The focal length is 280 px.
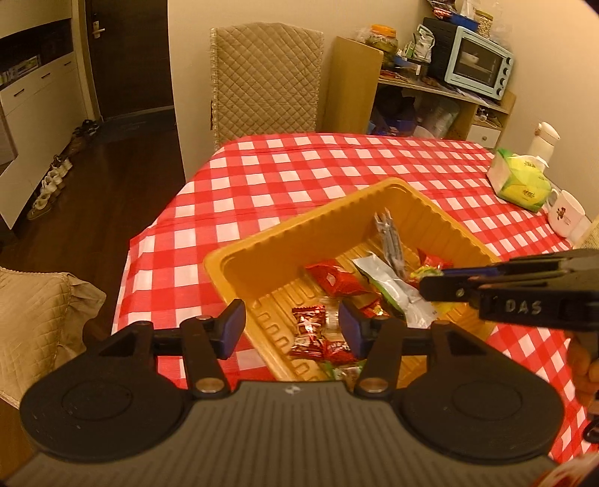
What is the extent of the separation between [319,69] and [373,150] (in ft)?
2.145

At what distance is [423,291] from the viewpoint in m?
0.194

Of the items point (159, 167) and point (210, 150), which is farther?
point (159, 167)

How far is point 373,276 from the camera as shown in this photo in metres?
0.285

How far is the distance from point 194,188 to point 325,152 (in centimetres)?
24.8

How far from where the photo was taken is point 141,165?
5.693 ft

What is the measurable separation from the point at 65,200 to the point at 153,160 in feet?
2.368

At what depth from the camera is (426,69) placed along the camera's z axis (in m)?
0.980

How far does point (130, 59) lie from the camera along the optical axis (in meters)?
1.939

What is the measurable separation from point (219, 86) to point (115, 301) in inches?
38.88

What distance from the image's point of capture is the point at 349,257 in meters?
0.337

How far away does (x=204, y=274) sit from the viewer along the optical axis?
0.303 meters

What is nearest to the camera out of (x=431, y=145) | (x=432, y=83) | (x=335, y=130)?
(x=431, y=145)

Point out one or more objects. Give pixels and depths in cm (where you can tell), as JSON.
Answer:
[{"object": "red-checked cloth", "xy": [300, 168], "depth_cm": 46.3}, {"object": "chair", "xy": [266, 79], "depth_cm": 94.6}, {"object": "yellow tray", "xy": [231, 277]}, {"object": "red packet", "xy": [335, 278], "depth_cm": 27.9}, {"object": "mug", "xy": [565, 215]}, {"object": "tissue pack", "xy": [520, 180], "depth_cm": 43.2}]

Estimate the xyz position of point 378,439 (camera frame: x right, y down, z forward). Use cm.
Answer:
(1.7, 3.9, 4.2)

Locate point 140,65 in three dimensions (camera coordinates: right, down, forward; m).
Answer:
(-1.466, -1.646, 2.009)

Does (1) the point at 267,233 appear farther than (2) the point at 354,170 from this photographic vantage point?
No

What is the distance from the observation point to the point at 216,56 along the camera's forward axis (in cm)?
82.5
